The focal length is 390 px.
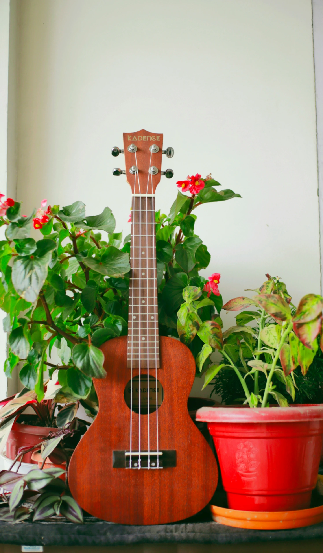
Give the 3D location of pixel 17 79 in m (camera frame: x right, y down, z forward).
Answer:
(-0.50, -0.68, 1.35)

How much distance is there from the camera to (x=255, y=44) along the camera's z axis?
1.37m

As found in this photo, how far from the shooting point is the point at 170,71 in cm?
136

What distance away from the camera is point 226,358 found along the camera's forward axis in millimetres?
1045

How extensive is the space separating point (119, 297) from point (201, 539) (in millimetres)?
517

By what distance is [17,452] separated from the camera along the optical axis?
88 cm

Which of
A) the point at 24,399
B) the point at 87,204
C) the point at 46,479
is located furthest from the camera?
the point at 87,204

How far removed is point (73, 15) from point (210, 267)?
1.01 metres

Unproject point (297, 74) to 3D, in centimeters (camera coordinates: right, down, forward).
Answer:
(47, -71, 136)

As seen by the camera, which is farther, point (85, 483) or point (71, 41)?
point (71, 41)

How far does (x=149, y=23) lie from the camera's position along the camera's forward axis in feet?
4.51

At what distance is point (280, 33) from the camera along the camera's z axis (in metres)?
1.37

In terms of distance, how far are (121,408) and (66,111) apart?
105 centimetres

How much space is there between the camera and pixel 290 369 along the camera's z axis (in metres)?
0.70

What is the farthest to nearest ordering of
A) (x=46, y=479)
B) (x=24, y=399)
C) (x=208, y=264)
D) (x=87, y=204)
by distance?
(x=87, y=204), (x=208, y=264), (x=24, y=399), (x=46, y=479)

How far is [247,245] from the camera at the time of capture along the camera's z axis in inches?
51.0

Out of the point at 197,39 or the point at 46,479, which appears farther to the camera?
the point at 197,39

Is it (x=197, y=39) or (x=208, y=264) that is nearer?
(x=208, y=264)

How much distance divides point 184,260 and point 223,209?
47 cm

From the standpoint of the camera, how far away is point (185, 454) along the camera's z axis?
0.75 metres

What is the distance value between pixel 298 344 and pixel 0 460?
94cm

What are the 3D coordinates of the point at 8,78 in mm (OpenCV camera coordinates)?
(-506, -655, 1284)

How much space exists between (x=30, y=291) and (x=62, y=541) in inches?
17.1
